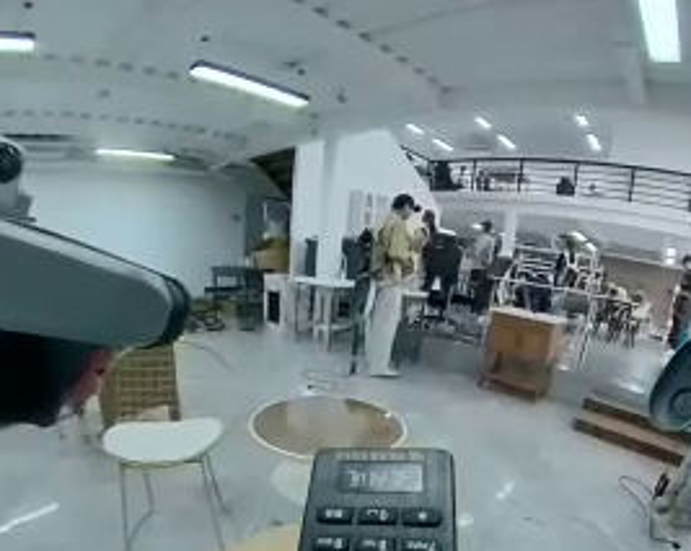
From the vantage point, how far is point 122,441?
113.0cm

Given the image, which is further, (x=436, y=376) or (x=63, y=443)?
(x=436, y=376)

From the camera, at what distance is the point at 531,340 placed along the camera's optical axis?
325.5 centimetres

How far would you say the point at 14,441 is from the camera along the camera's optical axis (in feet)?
6.11

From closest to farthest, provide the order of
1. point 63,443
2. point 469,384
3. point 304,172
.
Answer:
point 63,443
point 469,384
point 304,172

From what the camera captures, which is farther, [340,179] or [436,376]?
[340,179]

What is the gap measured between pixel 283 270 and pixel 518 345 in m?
3.70

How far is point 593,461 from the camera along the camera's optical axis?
6.792ft

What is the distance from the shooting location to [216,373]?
136.07 inches

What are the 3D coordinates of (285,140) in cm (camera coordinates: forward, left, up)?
(567.7, 81.9, 189.8)

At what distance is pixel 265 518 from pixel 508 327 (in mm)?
2804

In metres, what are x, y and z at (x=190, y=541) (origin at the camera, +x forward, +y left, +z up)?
(1.213, 0.640, -0.989)

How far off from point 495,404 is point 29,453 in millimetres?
3425

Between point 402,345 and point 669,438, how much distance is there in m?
2.90

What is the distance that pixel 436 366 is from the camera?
4.20 metres

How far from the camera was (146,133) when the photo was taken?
5.47 metres

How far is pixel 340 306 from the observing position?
5165 millimetres

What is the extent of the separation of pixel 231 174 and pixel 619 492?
6.84 m

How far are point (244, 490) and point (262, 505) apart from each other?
0.543ft

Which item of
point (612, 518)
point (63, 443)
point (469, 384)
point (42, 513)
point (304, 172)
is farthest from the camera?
point (304, 172)

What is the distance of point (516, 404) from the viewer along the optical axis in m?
3.09

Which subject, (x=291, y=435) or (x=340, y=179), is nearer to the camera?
(x=291, y=435)

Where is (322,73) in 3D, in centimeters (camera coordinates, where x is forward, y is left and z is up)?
(401.7, 23.8, 203.8)
